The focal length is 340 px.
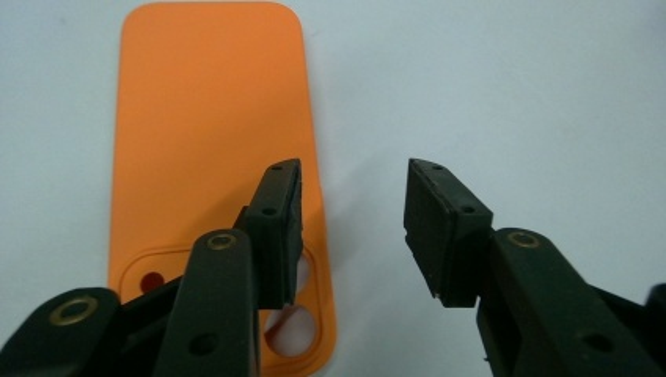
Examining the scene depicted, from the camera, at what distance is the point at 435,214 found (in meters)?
0.082

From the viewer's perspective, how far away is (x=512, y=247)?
0.070 m

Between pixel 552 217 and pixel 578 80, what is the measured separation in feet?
0.259

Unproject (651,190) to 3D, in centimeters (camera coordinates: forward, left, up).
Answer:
(16.5, -15.5, -0.1)

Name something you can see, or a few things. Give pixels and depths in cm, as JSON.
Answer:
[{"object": "case", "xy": [212, 124], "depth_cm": 13.4}]

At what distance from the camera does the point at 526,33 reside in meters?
0.181

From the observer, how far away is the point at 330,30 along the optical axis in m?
0.166

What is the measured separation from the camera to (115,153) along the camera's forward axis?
12.7 cm

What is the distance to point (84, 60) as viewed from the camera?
0.146m

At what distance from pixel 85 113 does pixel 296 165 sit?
4.02 inches

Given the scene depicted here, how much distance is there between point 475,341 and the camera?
0.446 feet

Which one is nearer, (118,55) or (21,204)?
(21,204)

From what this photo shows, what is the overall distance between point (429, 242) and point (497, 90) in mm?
119

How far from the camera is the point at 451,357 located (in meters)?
0.133

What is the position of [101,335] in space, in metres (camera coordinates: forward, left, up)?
(0.051, 0.035, -0.022)

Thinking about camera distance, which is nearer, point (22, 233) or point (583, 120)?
point (22, 233)

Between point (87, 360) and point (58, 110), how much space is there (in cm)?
13.2
